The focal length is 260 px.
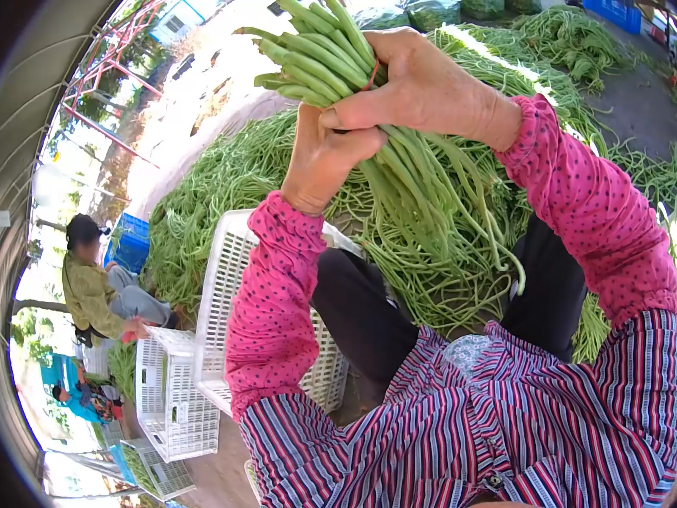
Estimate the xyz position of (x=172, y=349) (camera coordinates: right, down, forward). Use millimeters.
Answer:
(-663, 369, 822)

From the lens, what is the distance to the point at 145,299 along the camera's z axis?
1010 millimetres

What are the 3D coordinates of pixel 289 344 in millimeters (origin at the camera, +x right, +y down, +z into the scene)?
(-60, 106, 292)

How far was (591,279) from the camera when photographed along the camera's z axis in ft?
0.57

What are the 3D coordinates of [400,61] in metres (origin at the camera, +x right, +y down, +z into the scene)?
(0.034, -0.114, 0.120)

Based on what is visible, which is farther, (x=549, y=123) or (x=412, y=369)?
(x=412, y=369)

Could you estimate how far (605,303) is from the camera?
0.14 m

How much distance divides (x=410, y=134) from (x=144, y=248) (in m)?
2.11

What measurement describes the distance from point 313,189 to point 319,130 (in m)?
0.04

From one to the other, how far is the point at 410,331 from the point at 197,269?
43.34 inches

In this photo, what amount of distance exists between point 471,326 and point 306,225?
2.248 ft

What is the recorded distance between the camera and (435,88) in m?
0.12

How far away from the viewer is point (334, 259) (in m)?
0.41

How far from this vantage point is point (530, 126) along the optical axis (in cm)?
11.1

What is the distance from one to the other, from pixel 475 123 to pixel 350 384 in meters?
0.83

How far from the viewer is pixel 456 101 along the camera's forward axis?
118 mm

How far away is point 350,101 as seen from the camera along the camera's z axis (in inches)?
5.33

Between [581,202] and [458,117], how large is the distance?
0.399ft

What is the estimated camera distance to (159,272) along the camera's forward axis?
1.42 metres
